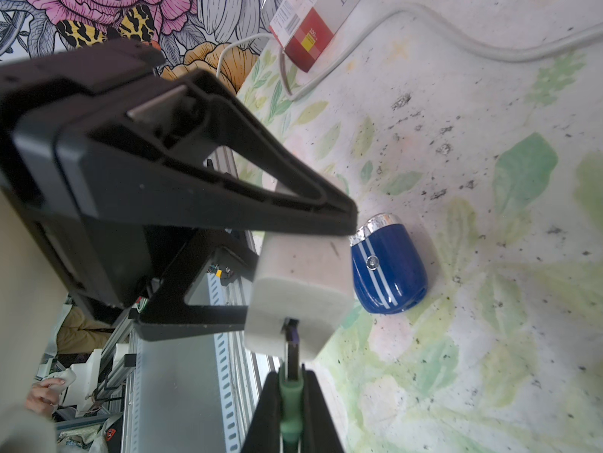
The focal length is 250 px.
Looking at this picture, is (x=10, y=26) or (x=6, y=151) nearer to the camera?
(x=6, y=151)

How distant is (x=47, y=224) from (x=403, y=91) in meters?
0.280

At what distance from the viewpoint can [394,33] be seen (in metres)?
0.282

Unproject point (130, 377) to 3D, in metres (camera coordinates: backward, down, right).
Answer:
(-0.598, 0.350, -0.426)

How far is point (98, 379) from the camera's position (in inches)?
27.44

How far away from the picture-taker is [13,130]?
0.193 feet

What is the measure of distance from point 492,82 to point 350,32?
203 mm

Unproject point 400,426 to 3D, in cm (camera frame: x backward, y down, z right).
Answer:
(-18.1, 13.5, 7.2)

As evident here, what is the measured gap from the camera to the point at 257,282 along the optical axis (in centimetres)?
7.6

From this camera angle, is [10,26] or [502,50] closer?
[502,50]

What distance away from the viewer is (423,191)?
0.215 meters

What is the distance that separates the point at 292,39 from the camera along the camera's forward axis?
349 mm

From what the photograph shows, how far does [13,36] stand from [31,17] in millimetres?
44

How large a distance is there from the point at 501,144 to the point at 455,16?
0.130m

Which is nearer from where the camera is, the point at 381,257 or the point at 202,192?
the point at 202,192

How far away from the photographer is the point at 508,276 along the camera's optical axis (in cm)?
16.3

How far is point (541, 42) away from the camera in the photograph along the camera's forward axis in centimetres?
18.6
